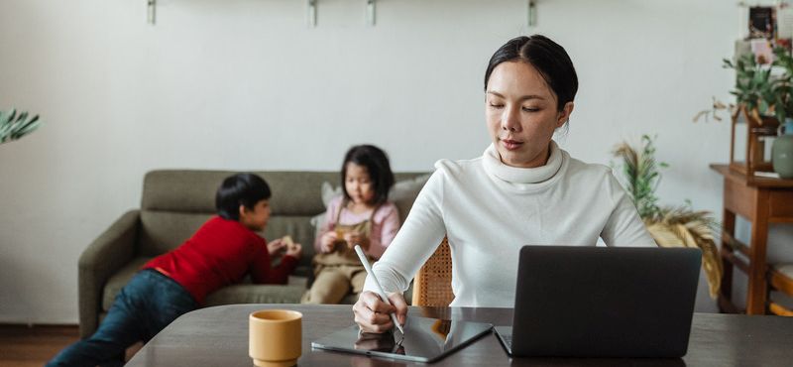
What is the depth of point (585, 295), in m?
1.325
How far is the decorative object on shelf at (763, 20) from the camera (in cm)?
376.2
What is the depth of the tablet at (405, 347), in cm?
143.5
